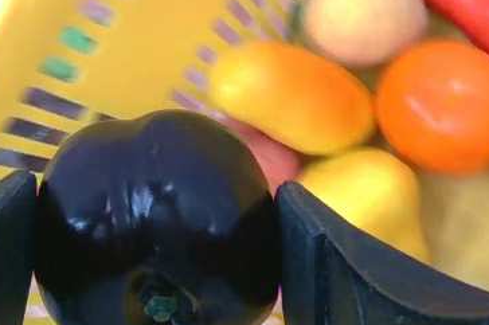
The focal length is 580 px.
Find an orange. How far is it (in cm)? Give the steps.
Location: (443, 93)
Opposite edges: (414, 163), (478, 48)
Apparent size = sqrt((478 - 414)^2 + (163 - 48)^2) = 132 px
Real size ≈ 7.5 cm
Depth = focal length * real size / apparent size = 580 * 7.5 / 132 = 33.0 cm
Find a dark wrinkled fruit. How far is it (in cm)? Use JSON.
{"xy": [159, 228], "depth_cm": 11.9}
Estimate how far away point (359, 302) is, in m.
0.077
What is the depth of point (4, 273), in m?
0.119
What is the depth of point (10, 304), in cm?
12.2
